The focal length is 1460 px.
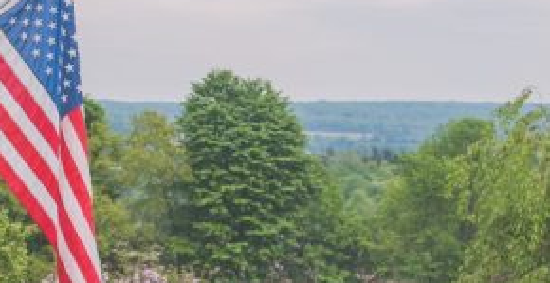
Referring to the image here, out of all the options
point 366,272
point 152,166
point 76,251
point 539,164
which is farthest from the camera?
point 366,272

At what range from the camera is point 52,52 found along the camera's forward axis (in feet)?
31.1

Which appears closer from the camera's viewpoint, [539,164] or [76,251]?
[76,251]

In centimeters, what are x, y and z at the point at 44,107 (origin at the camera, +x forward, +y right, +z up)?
(937, -145, 21)

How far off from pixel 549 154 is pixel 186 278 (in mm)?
8006

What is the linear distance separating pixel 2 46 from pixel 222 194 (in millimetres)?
50333

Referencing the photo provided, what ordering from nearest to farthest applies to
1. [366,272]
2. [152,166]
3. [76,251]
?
[76,251], [152,166], [366,272]

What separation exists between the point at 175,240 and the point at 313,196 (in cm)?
699

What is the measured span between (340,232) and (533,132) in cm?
4681

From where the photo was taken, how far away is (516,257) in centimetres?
2127

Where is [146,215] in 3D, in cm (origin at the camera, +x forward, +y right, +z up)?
(6084, -528, -306)

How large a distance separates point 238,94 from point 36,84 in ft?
174

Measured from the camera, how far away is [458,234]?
69.9 metres

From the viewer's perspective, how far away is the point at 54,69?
9463mm

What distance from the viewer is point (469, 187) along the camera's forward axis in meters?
23.6

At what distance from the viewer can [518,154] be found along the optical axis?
21604mm

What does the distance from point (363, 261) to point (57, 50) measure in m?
64.1

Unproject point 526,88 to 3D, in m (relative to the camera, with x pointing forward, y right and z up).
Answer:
(22.35, 3.86, 0.82)

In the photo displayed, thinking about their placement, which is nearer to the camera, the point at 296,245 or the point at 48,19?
the point at 48,19

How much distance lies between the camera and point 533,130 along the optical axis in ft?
72.4

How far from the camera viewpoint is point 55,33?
377 inches

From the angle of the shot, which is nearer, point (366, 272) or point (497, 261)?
point (497, 261)

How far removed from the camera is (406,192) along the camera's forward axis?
231 feet
